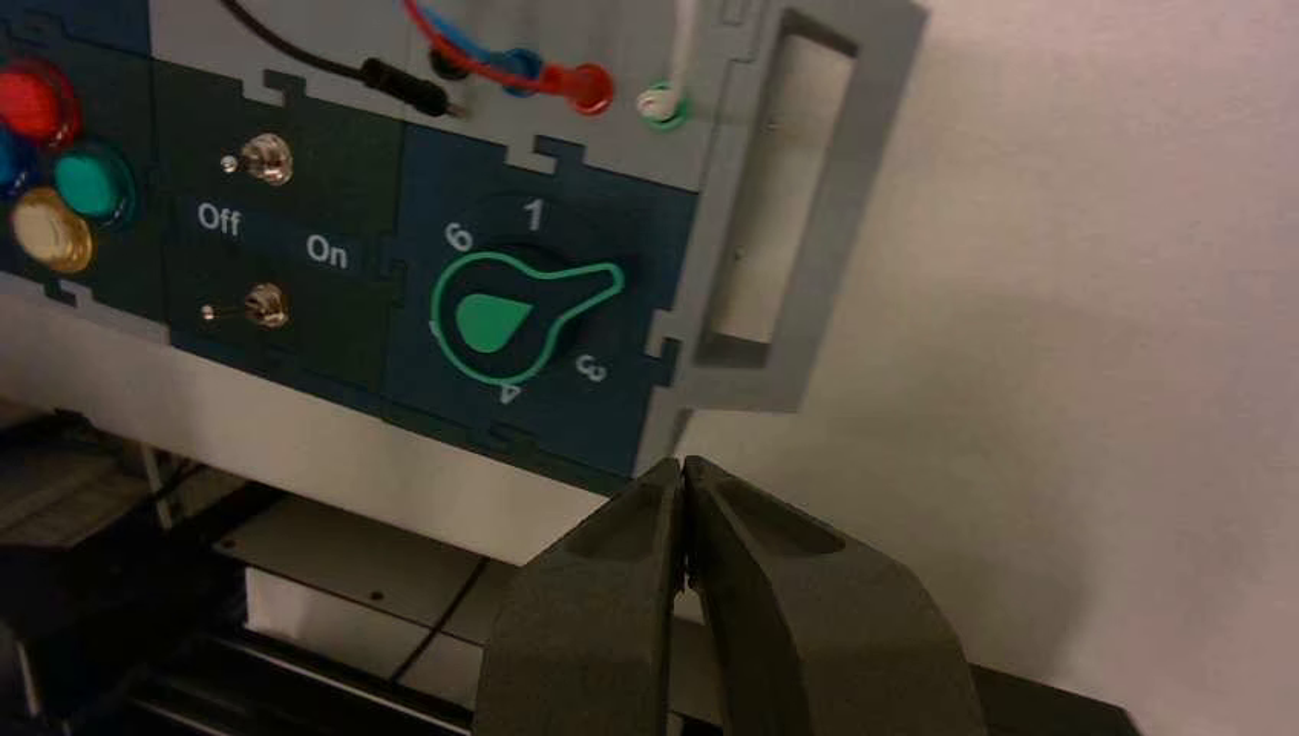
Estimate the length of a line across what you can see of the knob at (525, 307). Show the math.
Physical span ≈ 3.7 cm
Endpoints: (518, 382), (530, 265)
Span in the image = sqrt((530 - 518)^2 + (382 - 265)^2) = 118 px
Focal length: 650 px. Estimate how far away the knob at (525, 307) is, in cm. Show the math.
Distance = focal length * physical span / span in the image = 650 * 3.7 / 118 = 20.4 cm
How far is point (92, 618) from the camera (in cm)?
35.2
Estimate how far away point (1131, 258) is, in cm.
24.6
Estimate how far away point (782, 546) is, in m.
0.091
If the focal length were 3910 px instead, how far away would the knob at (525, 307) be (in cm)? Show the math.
Distance = focal length * physical span / span in the image = 3910 * 3.7 / 118 = 122.6 cm
